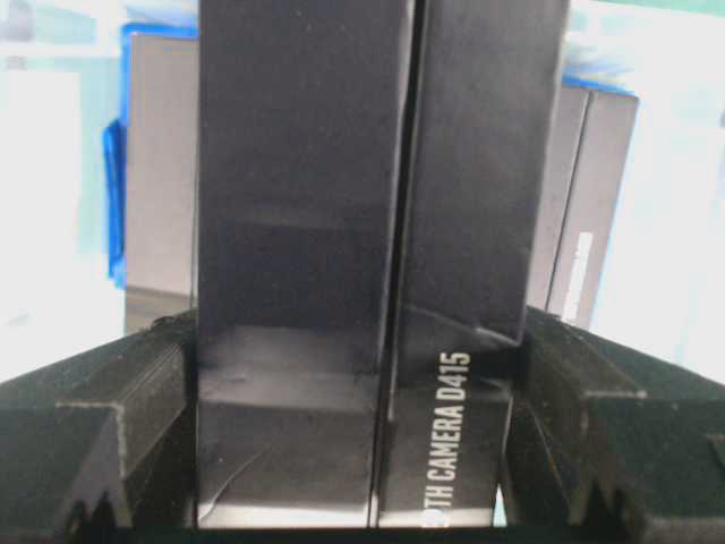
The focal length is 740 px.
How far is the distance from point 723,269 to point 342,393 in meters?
0.254

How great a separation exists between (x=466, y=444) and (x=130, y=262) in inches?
9.43

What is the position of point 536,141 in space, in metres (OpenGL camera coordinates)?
(0.026, 0.021, -0.109)

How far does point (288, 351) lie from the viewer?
119mm

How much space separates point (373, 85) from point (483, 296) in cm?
3.7

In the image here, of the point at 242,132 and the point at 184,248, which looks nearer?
the point at 242,132

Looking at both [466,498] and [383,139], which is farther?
[466,498]

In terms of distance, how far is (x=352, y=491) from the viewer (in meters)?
0.128

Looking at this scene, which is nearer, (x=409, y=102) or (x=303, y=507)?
(x=409, y=102)

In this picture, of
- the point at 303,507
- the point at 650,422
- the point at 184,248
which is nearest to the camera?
the point at 650,422

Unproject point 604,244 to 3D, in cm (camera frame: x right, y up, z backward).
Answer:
(10.6, 1.6, -31.6)

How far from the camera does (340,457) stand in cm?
12.5

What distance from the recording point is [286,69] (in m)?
0.105

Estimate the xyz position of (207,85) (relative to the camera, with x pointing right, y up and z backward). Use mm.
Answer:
(-21, 28, -105)

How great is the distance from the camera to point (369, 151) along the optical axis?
0.108 meters

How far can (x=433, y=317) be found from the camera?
0.387 ft

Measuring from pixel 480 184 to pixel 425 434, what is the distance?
4.4 cm

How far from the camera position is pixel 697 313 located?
43.8 cm

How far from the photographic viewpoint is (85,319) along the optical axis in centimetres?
38.8

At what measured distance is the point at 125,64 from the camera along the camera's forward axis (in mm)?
386

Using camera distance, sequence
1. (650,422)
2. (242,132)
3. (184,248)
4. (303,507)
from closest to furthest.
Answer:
(650,422), (242,132), (303,507), (184,248)

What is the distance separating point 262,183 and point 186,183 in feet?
0.722

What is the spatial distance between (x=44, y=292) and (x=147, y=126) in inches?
3.89
